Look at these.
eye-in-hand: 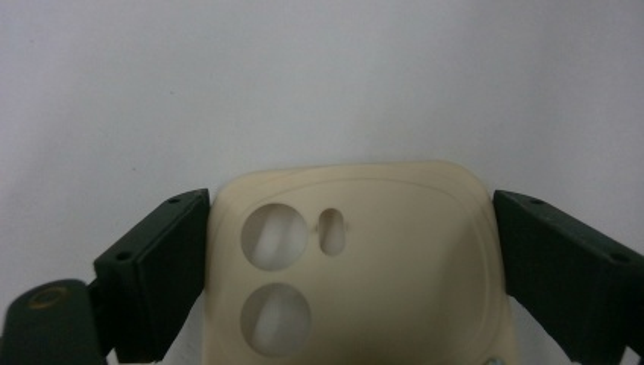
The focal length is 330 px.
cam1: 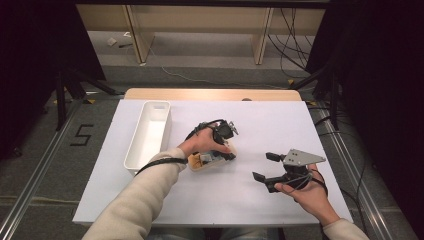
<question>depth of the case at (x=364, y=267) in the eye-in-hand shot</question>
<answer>Approximately 8.3 cm.</answer>
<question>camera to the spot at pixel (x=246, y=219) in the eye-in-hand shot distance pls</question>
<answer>Approximately 8.6 cm.</answer>
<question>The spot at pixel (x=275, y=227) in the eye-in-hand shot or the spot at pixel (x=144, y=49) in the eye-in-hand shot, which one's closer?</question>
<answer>The spot at pixel (x=275, y=227) in the eye-in-hand shot.</answer>
